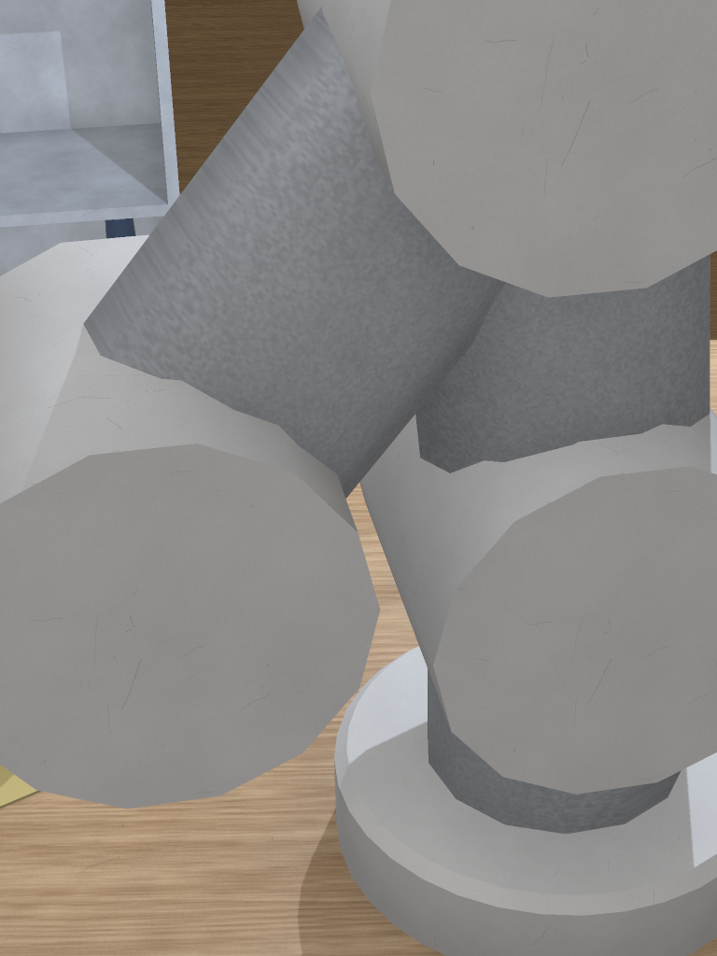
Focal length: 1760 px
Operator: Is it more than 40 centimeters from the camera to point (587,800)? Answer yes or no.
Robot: Yes.
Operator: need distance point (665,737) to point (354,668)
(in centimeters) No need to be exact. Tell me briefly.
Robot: About 10 centimeters.
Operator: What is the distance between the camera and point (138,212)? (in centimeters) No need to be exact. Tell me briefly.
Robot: 167 centimeters or so.
